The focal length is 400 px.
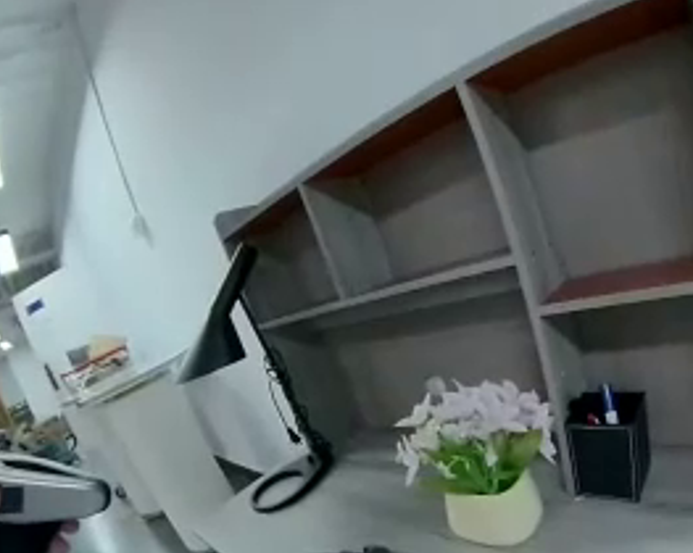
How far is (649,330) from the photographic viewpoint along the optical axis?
0.452 metres

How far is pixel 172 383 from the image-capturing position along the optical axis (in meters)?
1.445

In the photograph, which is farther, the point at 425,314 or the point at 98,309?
the point at 98,309

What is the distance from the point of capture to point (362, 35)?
673mm

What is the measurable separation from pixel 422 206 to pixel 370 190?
4.55 inches

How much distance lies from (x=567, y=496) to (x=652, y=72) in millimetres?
556

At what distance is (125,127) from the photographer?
1626 mm

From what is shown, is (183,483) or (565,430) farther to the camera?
(183,483)

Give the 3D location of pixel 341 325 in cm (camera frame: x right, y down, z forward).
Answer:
(-1.3, 10.9, 89.9)

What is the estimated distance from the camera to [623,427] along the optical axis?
380 millimetres

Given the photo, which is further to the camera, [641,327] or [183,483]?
[183,483]

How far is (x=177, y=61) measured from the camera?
1.161 meters

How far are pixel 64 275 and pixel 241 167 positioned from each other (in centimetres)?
413.6

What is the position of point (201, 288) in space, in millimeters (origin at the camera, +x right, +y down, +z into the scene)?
(-538, 33, 1451)

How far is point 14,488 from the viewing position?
196 mm

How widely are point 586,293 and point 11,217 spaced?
4.975 m

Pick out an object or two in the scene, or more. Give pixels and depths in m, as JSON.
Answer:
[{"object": "flowers", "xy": [486, 441], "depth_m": 0.434}]

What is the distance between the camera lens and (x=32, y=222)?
155.06 inches
